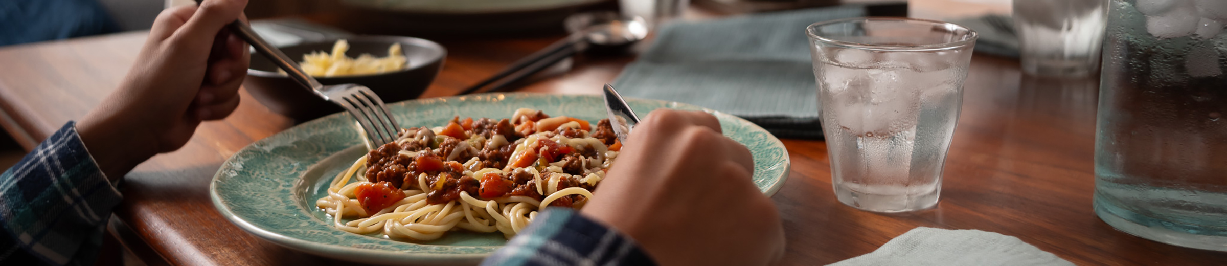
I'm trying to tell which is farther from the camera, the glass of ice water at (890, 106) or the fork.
fork

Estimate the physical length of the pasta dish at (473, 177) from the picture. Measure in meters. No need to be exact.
0.14

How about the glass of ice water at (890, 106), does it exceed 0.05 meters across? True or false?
True.

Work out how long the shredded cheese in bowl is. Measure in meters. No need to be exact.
0.07

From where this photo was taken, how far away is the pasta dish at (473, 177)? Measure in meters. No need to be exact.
0.44

